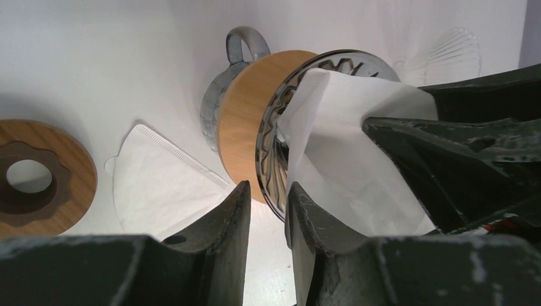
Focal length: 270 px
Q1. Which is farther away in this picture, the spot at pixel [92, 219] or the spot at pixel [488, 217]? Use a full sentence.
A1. When the spot at pixel [92, 219] and the spot at pixel [488, 217] are compared by camera distance, the farther is the spot at pixel [92, 219].

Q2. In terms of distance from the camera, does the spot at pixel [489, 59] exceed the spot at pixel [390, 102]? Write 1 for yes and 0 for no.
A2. 1

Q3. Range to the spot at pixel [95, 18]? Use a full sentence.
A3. The scene depth at the spot at pixel [95, 18] is 226 millimeters.

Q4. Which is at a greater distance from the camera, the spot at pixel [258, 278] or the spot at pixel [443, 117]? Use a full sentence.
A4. In this photo, of the spot at pixel [258, 278] and the spot at pixel [443, 117], the more distant one is the spot at pixel [258, 278].

